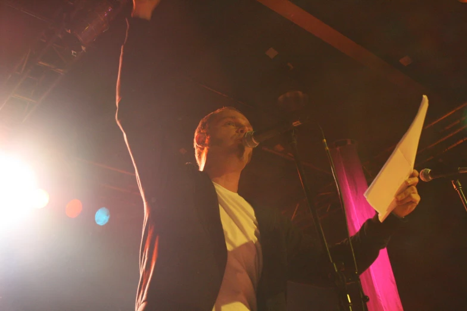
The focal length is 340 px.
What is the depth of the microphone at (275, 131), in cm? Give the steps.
Opposite edges: (242, 139), (302, 123)
Actual size across the view ≈ 26.8 cm
Size in pixels = √((302 − 242)² + (139 − 123)²) = 62 px
Distance from the camera = focal length × actual size / size in pixels = 340 × 26.8 / 62 = 147.0 cm
